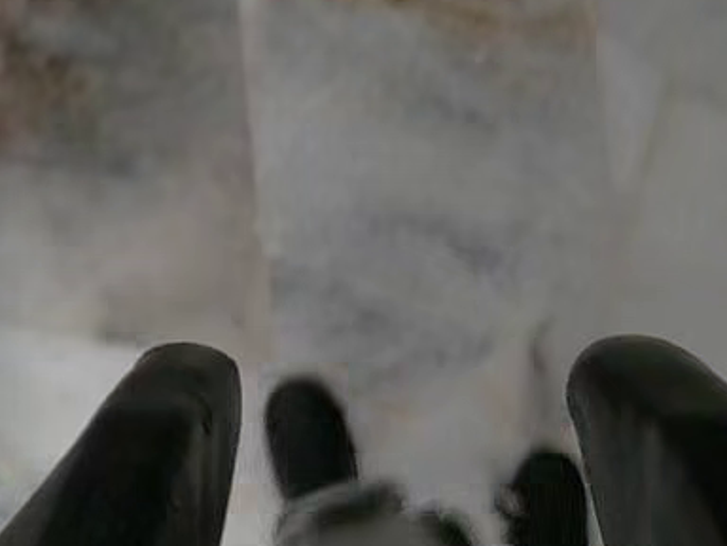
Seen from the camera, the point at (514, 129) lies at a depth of 67.6 cm.
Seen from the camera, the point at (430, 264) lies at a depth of 65.7 cm.
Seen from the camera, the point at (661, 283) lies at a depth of 67.7 cm.
